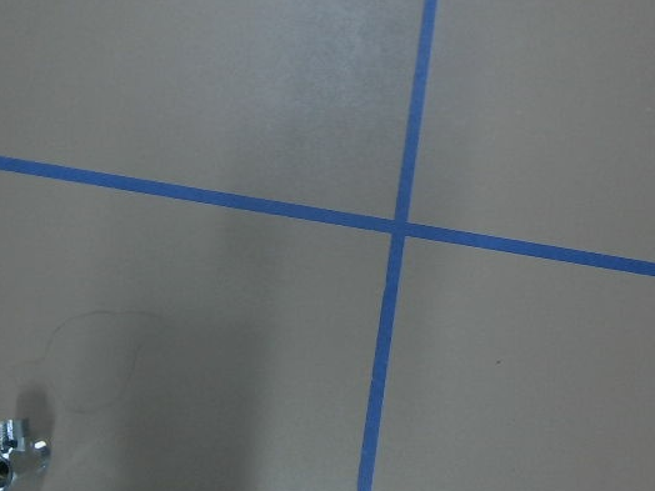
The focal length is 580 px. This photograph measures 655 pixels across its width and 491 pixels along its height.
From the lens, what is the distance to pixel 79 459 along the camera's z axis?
38.4 cm

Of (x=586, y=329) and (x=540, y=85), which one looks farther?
(x=540, y=85)

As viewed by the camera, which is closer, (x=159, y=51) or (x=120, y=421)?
(x=120, y=421)

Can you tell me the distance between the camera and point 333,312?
408 mm

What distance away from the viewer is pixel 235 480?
38.7 centimetres

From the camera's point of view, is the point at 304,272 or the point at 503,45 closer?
the point at 304,272

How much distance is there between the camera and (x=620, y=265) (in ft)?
1.39

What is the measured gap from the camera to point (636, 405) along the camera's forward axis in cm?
40.9

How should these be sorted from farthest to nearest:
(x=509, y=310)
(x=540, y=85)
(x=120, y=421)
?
(x=540, y=85) > (x=509, y=310) > (x=120, y=421)

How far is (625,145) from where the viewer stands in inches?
17.28

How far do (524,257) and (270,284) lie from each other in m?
0.18

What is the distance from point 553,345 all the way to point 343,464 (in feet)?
0.56

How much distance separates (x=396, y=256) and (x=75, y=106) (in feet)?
0.85

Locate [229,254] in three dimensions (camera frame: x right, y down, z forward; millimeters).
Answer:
(-70, 6, 411)

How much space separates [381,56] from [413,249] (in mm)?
150

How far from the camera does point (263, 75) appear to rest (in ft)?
1.42

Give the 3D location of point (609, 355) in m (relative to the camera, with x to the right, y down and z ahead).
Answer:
(0.200, 0.078, 0.414)

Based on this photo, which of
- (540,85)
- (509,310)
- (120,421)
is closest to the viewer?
(120,421)

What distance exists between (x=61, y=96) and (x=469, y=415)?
373 mm

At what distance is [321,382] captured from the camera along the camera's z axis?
1.313 feet

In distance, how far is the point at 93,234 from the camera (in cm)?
40.7

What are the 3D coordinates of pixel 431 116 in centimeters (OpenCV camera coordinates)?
(7.8, -9.7, 43.5)

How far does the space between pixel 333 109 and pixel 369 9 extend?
0.284 ft
